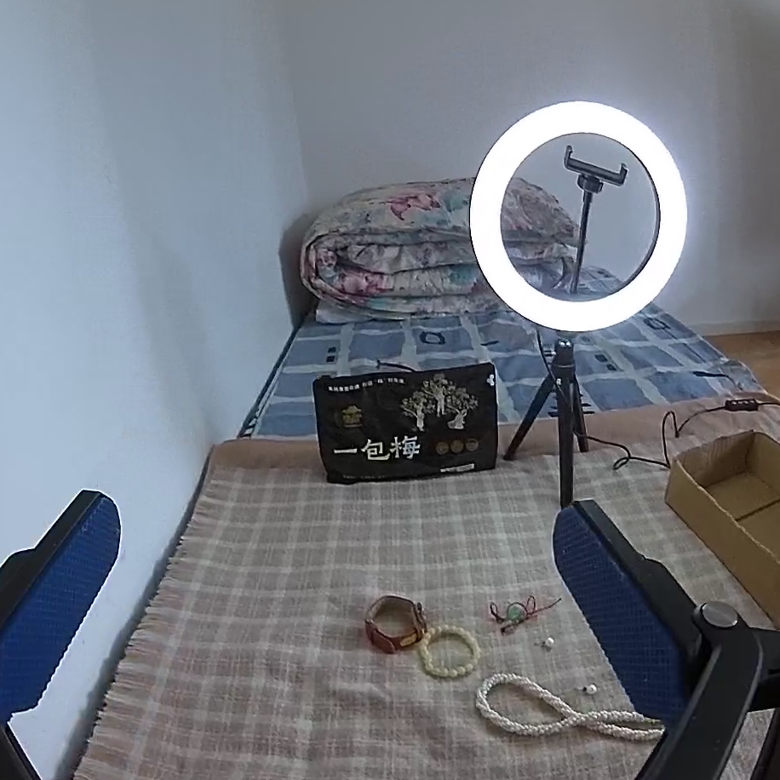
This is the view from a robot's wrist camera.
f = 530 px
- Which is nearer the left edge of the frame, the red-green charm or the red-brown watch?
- The red-brown watch
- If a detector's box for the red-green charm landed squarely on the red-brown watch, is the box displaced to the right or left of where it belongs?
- Left
